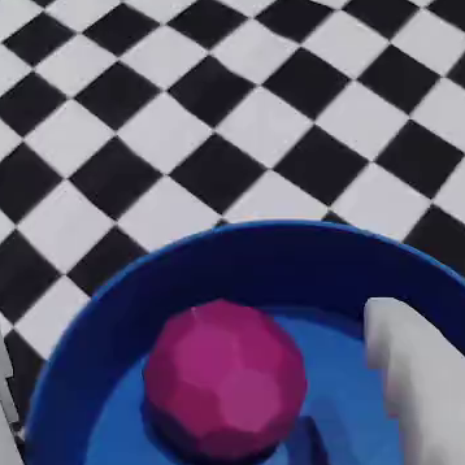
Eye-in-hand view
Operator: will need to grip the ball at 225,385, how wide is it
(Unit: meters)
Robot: 0.03m
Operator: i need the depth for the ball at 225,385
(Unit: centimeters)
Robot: 14cm
